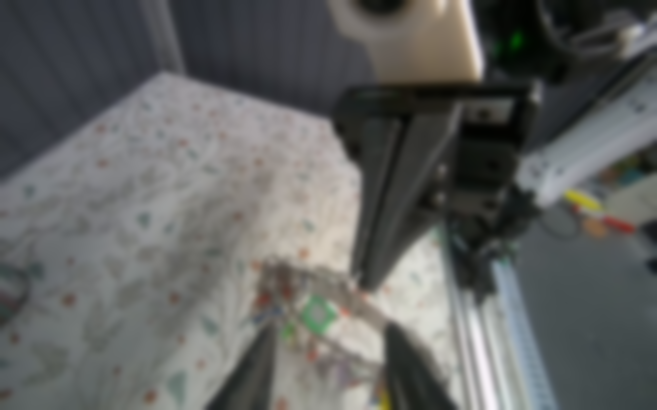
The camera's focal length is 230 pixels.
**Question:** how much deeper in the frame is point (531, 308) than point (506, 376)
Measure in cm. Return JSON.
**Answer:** {"result_cm": 7.2}

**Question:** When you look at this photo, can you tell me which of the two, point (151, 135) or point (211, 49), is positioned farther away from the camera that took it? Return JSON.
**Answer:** {"result": "point (211, 49)"}

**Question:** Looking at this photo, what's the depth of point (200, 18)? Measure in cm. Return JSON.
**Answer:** {"result_cm": 54.4}

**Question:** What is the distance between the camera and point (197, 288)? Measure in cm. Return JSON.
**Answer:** {"result_cm": 31.3}

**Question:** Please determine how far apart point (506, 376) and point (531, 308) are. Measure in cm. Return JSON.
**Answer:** {"result_cm": 13.6}

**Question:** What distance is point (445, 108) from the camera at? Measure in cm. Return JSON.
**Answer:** {"result_cm": 10.8}

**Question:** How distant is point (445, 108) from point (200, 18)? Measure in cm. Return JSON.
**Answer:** {"result_cm": 67.5}

